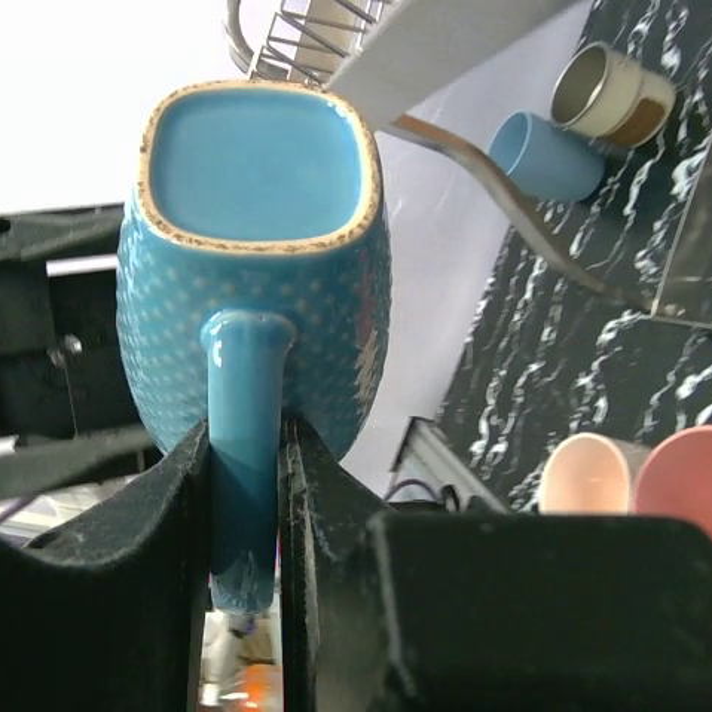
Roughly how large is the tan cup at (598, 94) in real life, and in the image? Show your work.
Real span: about 10.8 cm
Endpoints: (561, 73), (660, 128)
Apparent span = sqrt((660 - 561)^2 + (128 - 73)^2) = 113 px
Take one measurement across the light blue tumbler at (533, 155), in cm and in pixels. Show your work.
Real span: about 11.8 cm
Endpoints: (495, 136), (596, 188)
Apparent span = sqrt((596 - 495)^2 + (188 - 136)^2) = 114 px
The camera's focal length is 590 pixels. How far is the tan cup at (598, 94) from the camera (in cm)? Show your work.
Distance from the camera = focal length * real span / apparent span = 590 * 10.8 / 113 = 56.4 cm
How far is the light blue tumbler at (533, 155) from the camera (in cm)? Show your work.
Distance from the camera = focal length * real span / apparent span = 590 * 11.8 / 114 = 61.1 cm
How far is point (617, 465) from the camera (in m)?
0.442
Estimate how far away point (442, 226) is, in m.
0.796
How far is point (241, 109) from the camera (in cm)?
12.6
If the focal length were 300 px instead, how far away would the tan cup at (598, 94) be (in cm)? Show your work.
Distance from the camera = focal length * real span / apparent span = 300 * 10.8 / 113 = 28.7 cm
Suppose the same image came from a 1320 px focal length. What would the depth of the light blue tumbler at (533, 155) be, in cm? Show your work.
Distance from the camera = focal length * real span / apparent span = 1320 * 11.8 / 114 = 136.6 cm
